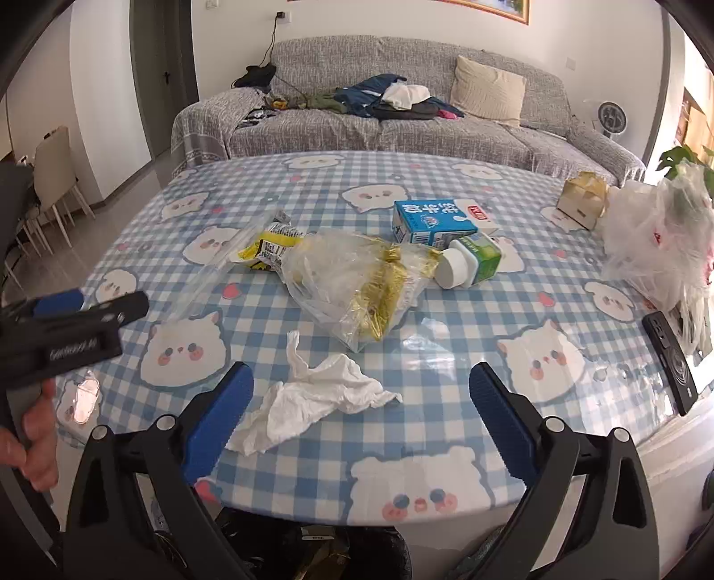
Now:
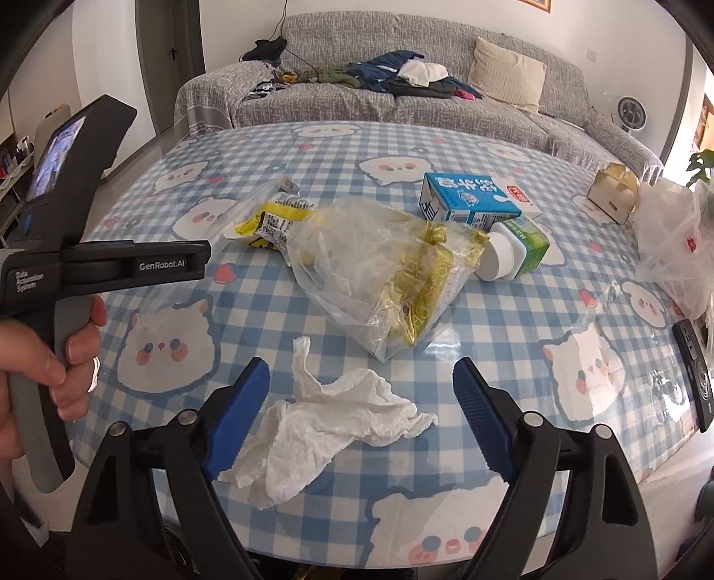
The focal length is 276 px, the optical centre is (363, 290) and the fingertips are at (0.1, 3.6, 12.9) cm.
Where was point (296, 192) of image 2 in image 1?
[288, 221]
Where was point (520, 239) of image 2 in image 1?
[473, 252]
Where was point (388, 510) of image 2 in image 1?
[364, 471]
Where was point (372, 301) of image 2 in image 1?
[346, 307]
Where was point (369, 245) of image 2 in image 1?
[342, 265]
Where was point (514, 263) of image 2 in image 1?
[468, 273]
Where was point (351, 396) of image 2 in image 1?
[329, 374]
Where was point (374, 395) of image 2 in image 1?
[347, 373]
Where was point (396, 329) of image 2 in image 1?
[365, 327]
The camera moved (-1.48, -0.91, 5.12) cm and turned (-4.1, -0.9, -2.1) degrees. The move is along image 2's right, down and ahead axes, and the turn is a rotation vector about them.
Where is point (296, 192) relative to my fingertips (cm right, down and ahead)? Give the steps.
Match in image 1: (288, 221)
Lens distortion: small
With the camera's turn undone = (288, 221) rotated by (4.1, 0.9, 2.1) degrees = (294, 197)
Shift in y = 197 - 192 = 5 px, too small to triangulate
Depth by eye ~ 27.1 cm
Right of the camera ~ -7.1 cm
Down from the camera ~ -10.4 cm
Offset = (right, down, depth) - fingertips = (-7.1, -10.4, 27.1) - (0.1, 3.6, 12.9) = (-7.2, -14.0, 14.2) cm
Between the fingers? no
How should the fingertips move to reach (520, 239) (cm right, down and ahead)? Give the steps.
Match in image 1: (473, 252)
Lens distortion: too large to triangulate
Depth by eye ~ 19.1 cm
Right of the camera ~ 12.4 cm
Down from the camera ~ -4.1 cm
Offset = (right, down, depth) - fingertips = (12.4, -4.1, 19.1) - (0.1, 3.6, 12.9) = (12.3, -7.7, 6.2) cm
Between the fingers? no
